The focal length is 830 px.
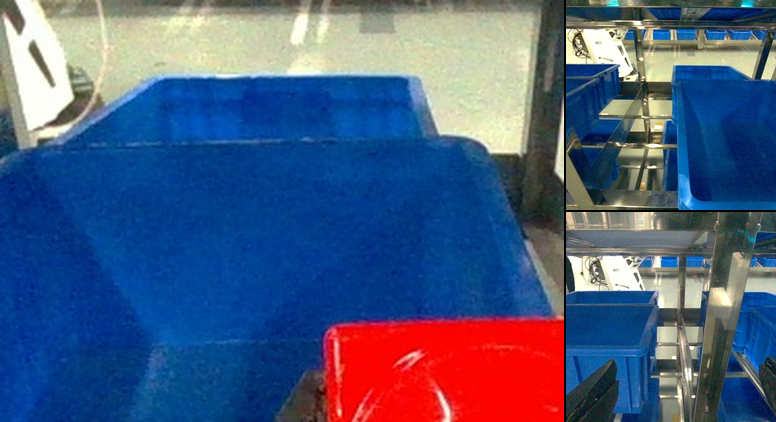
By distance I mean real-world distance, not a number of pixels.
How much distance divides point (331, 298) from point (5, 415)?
0.235 m

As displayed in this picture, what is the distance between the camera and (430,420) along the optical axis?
0.073 m

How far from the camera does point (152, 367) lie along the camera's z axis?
0.641 meters

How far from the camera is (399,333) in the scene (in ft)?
0.264

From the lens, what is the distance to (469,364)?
75mm

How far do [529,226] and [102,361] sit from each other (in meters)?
0.528

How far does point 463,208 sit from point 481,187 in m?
0.036

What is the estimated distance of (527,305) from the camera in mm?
385

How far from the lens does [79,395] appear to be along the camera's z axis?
616 mm

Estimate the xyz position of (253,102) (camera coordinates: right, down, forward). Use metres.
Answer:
(-0.034, -0.137, 1.065)

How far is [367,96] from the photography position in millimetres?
1056

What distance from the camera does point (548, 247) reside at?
0.913 metres

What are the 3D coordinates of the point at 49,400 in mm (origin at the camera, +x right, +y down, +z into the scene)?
(-161, 133, 608)

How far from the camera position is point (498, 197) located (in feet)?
1.656

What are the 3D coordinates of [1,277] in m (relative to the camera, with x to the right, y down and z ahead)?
(-0.175, 0.043, 0.549)
